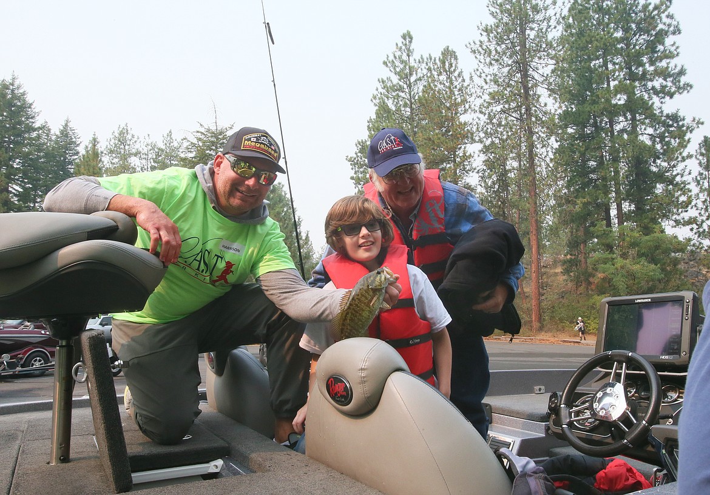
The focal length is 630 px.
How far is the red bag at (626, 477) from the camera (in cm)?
231.6
